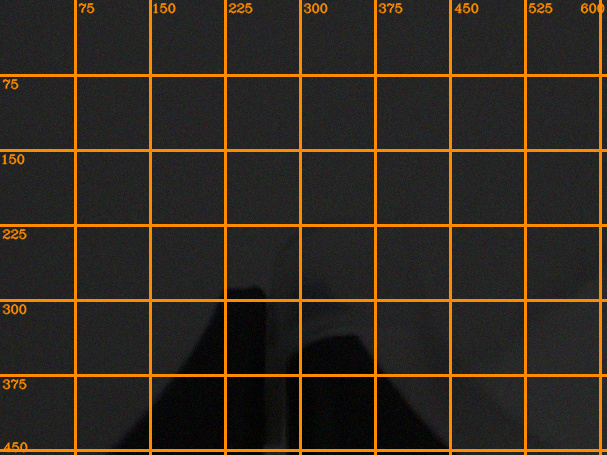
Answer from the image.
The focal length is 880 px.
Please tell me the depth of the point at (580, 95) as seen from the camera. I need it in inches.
Approx. 17.3 inches.
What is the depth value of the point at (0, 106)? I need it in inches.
Approx. 13.6 inches.
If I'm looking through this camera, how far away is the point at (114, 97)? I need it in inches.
Approx. 14.3 inches.
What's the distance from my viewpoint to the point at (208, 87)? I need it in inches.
Approx. 14.8 inches.
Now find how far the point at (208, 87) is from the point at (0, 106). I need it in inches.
Approx. 3.3 inches.
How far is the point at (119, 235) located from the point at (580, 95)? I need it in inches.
Approx. 9.0 inches.
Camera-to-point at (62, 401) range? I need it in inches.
Approx. 15.5 inches.
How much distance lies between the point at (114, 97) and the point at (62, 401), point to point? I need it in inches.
Approx. 5.2 inches.
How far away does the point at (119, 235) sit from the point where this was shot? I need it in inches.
Approx. 15.1 inches.
